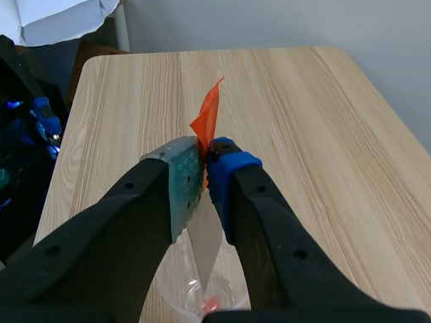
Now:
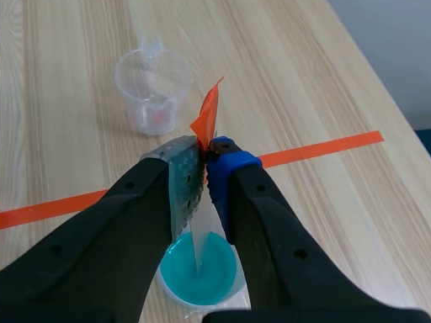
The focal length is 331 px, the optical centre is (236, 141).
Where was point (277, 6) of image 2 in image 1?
[358, 149]
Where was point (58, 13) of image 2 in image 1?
[116, 159]
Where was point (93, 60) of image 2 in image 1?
hidden
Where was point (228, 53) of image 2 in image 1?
[301, 212]
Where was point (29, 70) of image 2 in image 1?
hidden
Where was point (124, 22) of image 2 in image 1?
hidden
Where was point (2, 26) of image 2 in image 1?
[57, 174]
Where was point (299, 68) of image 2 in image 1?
[393, 235]
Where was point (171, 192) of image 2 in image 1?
on the gripper
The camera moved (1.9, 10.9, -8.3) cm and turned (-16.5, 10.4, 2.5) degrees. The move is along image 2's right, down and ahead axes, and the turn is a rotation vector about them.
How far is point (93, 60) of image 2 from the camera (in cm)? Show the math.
In image 1: hidden, so can't triangulate
Depth ≈ 50.0 cm
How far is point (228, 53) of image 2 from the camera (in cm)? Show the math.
In image 1: (301, 212)
Lens distortion: small
Without the rotation = (301, 212) rotated by (16.5, -10.4, -2.5) degrees = (240, 113)
Disparity in y = 113 − 53 = 60 px
Pixels from centre = 113 − 141 = -28 px
Depth = (focal length × move down − pixels from centre × move ahead) ÷ disparity = (331 × 10.9 − (-28) × (-8.3)) ÷ 60 = (3607.9 − 232.4) ÷ 60 = 3375.5 ÷ 60 = 56.3 cm
